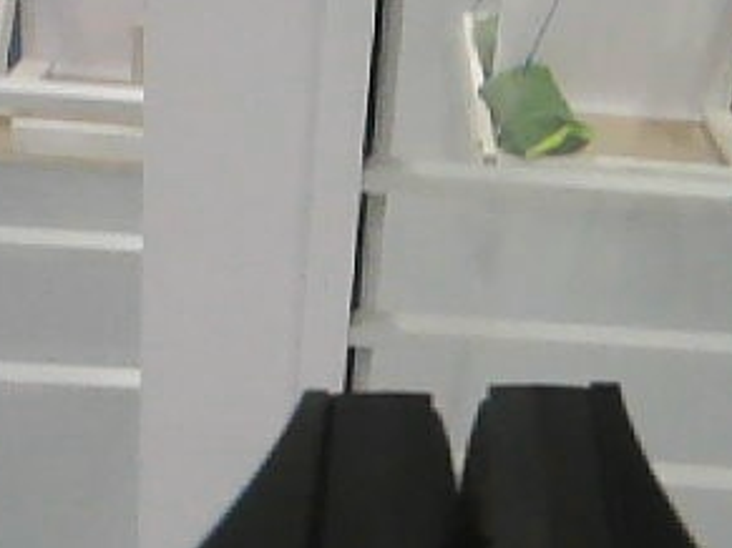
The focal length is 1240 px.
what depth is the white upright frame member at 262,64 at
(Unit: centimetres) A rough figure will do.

42 cm

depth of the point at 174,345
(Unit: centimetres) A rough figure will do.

47 cm

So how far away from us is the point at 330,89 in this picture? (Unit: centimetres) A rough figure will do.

43 cm

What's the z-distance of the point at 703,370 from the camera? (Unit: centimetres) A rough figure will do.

50 cm

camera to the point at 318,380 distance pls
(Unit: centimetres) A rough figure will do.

48 cm

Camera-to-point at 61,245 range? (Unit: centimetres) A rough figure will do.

51 cm

